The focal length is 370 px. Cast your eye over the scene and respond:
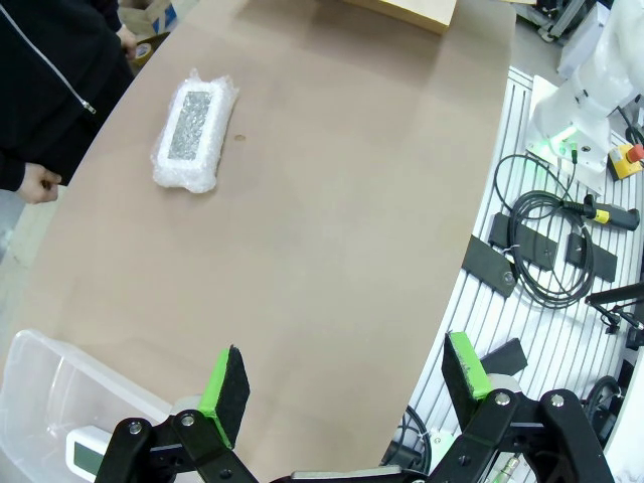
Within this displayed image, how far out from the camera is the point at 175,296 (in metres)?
0.452

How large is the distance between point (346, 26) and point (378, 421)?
621 millimetres

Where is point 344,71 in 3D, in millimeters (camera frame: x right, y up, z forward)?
(37, 274, 534)

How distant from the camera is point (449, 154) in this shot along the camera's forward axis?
1.665ft

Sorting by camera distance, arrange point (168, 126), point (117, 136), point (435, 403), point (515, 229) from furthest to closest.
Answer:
1. point (515, 229)
2. point (435, 403)
3. point (117, 136)
4. point (168, 126)

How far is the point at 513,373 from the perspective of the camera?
1.844ft

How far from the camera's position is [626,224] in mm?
612

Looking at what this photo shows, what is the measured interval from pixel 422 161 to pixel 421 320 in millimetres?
224

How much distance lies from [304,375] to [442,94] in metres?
0.470

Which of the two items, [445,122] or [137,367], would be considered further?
[445,122]

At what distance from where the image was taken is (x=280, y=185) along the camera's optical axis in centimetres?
48.9

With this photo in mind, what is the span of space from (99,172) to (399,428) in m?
0.639

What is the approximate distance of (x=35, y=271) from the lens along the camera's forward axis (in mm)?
449

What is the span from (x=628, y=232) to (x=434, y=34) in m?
0.634

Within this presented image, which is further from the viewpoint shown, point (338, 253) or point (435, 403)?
point (435, 403)

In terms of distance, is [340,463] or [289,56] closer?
[340,463]

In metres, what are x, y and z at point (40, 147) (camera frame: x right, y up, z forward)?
(-0.514, 0.178, 0.510)

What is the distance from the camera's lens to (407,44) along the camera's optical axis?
552 millimetres

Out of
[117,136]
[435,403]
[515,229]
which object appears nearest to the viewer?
[117,136]

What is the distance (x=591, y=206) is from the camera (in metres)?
0.610

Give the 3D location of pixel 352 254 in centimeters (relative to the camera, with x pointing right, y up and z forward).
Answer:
(4.1, -1.2, 47.1)

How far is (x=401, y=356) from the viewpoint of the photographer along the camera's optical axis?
445 mm

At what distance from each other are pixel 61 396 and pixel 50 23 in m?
0.588
